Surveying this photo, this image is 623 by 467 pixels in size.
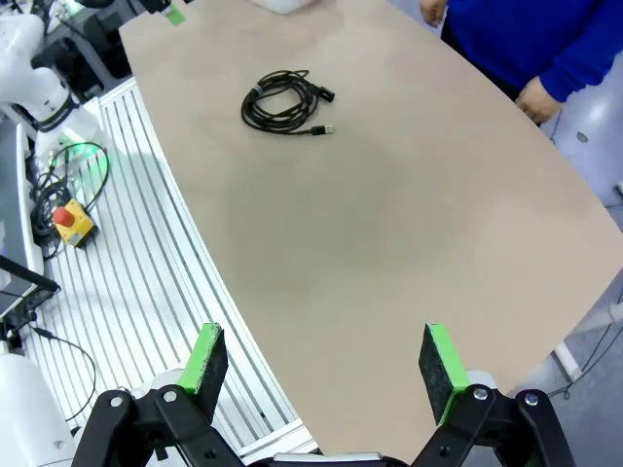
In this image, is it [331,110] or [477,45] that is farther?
[477,45]

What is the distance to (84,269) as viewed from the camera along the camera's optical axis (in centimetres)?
67.9

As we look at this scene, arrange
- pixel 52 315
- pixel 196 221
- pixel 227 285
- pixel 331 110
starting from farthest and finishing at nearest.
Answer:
1. pixel 52 315
2. pixel 331 110
3. pixel 196 221
4. pixel 227 285

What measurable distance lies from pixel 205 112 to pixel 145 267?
331 mm

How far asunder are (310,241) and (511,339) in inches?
12.53

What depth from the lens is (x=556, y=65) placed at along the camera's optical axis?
512mm

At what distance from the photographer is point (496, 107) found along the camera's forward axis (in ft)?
1.828

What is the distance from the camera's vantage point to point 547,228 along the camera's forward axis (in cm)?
47.0

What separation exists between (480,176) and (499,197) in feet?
0.152

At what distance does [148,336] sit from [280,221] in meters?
0.358

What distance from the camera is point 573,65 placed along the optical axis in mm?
473

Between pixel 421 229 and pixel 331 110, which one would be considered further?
pixel 331 110

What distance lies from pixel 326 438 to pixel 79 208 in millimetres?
688

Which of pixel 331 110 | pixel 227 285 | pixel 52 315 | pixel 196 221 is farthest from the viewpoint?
pixel 52 315

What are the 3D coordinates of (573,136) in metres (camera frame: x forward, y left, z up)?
(1.579, -1.517, 0.604)

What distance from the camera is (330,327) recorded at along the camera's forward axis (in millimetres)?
449

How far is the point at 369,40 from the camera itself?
0.640m

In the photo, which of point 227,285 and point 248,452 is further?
point 248,452

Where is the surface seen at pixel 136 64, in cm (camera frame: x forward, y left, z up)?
(68.8, 41.7, 41.7)

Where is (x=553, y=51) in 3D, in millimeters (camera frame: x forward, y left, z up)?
(525, -496, 391)

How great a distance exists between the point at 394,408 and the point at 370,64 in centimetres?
58.8

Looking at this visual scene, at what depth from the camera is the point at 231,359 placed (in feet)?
1.920

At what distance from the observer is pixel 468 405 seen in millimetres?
88
